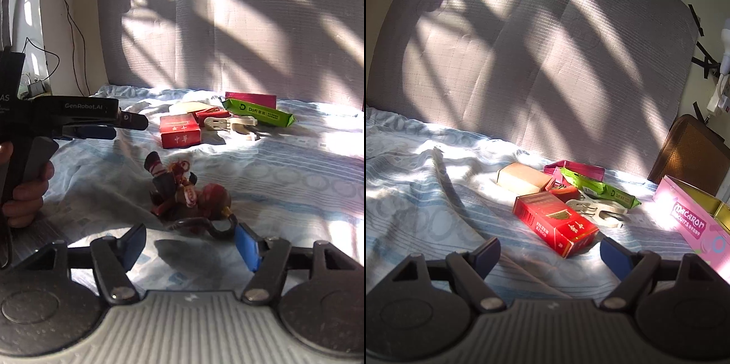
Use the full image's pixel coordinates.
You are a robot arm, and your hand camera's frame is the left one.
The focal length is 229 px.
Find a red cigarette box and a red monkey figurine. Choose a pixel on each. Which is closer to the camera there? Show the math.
Red cigarette box: pixel (180, 130), depth ≈ 31.2 cm
Red monkey figurine: pixel (187, 193), depth ≈ 17.5 cm
Comparison: 17.5 < 31.2
Closer: red monkey figurine
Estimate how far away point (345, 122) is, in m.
0.379
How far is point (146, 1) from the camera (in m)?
0.502
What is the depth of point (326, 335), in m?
0.036
